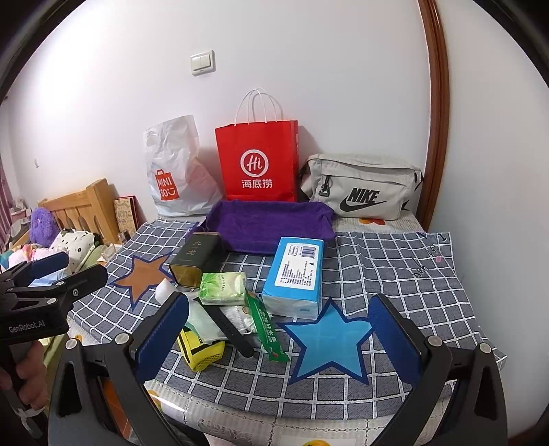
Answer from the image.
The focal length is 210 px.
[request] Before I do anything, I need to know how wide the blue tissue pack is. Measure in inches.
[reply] 3.6 inches wide.
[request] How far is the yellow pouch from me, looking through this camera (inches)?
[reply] Maybe 10.2 inches.
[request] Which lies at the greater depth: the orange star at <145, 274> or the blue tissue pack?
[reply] Farther: the orange star
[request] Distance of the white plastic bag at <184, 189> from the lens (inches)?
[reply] Depth: 22.9 inches.
